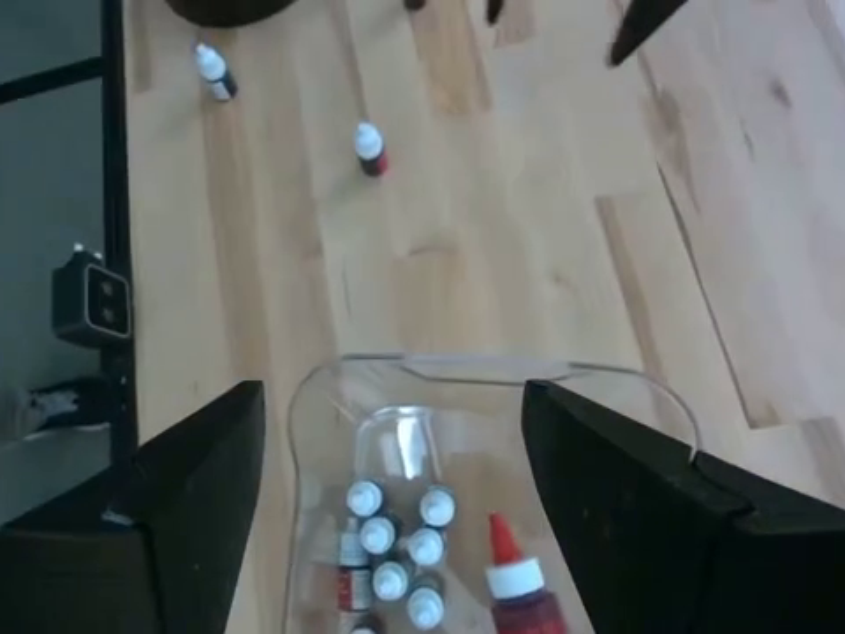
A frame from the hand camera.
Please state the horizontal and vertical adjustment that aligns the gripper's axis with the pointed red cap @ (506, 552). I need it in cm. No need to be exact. Right 7 cm; down 16 cm.
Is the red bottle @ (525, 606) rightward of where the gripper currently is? Yes.
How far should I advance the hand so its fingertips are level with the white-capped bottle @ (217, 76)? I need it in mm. Around 348 mm.
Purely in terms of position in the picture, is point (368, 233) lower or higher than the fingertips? Higher.
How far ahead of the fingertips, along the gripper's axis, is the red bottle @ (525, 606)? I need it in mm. Around 115 mm.
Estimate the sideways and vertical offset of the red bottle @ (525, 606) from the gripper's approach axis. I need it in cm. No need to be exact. Right 7 cm; down 18 cm.
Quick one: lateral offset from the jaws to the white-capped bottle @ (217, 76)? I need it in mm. Left 109 mm.
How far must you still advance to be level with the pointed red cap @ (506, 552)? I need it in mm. Around 137 mm.
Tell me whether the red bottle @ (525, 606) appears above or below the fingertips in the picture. Below.
